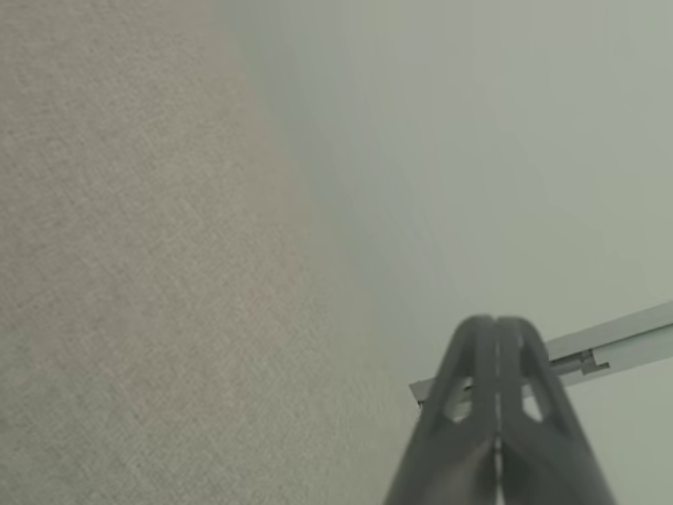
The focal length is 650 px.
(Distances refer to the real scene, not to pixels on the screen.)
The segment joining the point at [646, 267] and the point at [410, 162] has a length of 11.9 inches.
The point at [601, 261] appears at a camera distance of 28.5 inches.
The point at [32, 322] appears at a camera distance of 8.7 inches.
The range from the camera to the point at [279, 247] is 14.9 inches.
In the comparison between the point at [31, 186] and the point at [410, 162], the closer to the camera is the point at [31, 186].
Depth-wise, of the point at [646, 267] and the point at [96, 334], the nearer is the point at [96, 334].
